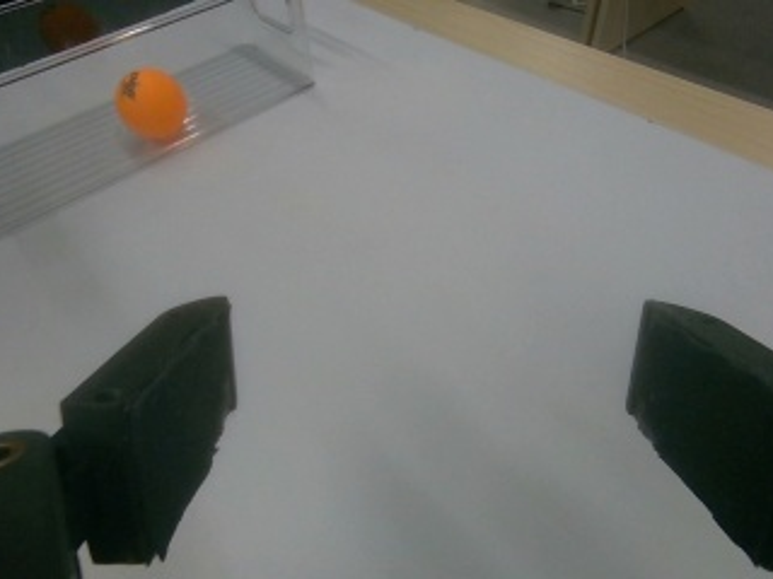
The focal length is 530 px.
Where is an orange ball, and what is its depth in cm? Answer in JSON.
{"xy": [150, 102], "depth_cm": 30.4}
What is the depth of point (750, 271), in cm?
23.7
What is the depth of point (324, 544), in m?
0.17
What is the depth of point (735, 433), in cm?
7.1
